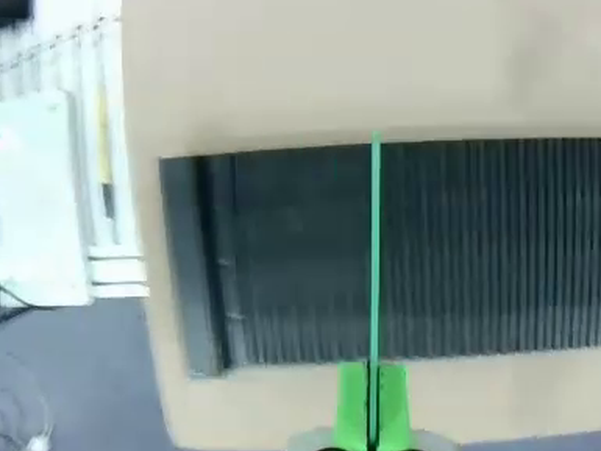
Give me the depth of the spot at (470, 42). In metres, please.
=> About 0.425 m from the camera.
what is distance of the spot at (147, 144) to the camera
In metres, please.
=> The camera is 0.468 m from the spot at (147, 144).
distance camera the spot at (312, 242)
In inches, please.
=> Approximately 17.4 in.
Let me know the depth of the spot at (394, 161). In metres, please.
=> Approximately 0.426 m.
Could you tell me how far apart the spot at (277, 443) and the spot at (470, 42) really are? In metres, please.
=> Just about 0.393 m.
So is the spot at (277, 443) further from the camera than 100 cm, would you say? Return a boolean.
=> false
